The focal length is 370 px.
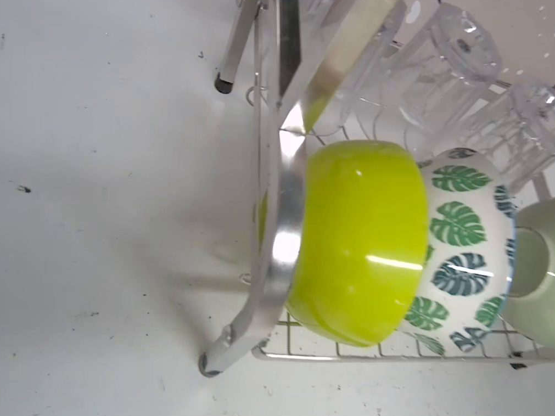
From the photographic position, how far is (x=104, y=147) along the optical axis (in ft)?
0.94

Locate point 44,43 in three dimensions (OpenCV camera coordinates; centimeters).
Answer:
(-17.3, -11.3, 30.4)

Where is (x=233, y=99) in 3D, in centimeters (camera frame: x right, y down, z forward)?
(-3.9, -9.1, 35.2)

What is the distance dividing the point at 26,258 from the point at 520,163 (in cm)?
35.1

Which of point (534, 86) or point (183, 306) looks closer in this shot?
point (183, 306)

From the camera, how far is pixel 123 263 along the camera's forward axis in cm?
25.4

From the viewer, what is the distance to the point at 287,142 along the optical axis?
14.7cm

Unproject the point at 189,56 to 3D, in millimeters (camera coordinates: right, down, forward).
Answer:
(-77, -125, 353)

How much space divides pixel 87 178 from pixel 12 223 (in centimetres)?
5.2

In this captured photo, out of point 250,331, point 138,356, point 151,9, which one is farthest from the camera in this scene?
point 151,9

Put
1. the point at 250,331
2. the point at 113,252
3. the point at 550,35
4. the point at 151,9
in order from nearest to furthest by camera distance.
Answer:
the point at 250,331 → the point at 113,252 → the point at 151,9 → the point at 550,35

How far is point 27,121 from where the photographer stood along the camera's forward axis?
0.895ft

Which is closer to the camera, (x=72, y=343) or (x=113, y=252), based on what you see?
(x=72, y=343)

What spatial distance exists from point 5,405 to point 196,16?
32.9cm

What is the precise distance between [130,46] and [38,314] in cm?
21.5

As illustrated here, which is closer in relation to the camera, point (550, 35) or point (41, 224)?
point (41, 224)

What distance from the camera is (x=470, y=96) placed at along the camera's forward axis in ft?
0.87

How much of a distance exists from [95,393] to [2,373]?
47mm

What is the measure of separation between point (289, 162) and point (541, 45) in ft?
2.06

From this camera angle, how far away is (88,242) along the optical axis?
0.827ft

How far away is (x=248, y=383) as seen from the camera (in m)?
0.25

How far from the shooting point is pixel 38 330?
0.724ft

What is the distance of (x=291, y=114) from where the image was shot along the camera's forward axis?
5.69 inches
